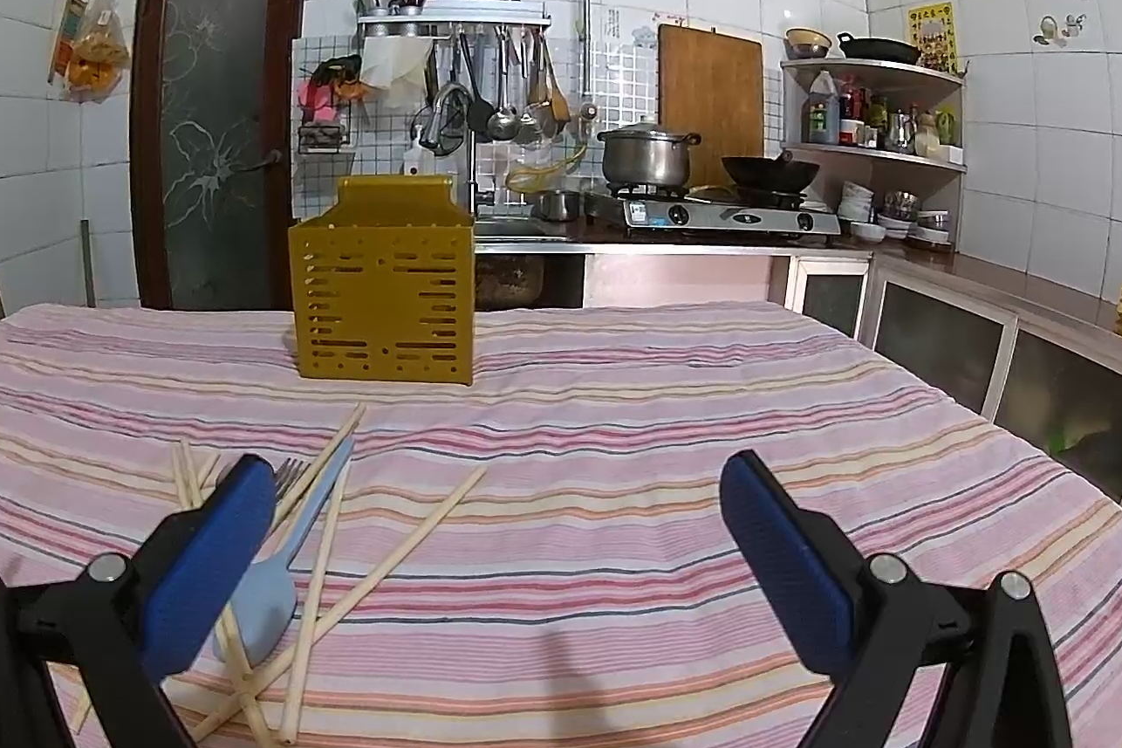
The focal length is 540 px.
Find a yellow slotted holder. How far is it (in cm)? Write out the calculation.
Position in the image: (379, 270)
Edge pixels: (291, 280), (473, 280)
Span in the image = 473 − 291 = 182 px
Actual span ≈ 15.2 cm
Depth = focal length × actual span / span in the image = 540 × 15.2 / 182 = 45.1 cm
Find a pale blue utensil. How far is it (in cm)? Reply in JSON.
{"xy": [267, 596], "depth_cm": 19.4}
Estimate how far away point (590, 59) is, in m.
1.63
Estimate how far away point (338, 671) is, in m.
0.16
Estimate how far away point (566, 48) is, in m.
1.63
